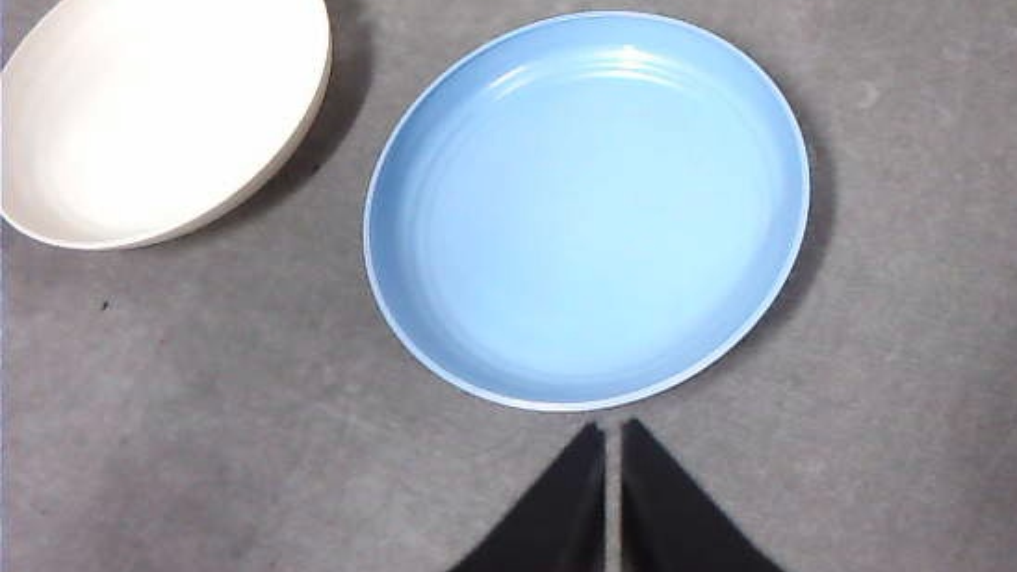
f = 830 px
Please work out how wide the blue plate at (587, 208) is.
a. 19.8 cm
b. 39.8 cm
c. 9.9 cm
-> a
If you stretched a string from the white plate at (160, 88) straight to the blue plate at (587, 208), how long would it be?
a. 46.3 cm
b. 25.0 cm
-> b
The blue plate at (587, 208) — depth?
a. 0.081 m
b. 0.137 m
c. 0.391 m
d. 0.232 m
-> c
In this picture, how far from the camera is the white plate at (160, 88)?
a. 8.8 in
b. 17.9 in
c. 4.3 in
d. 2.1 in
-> b
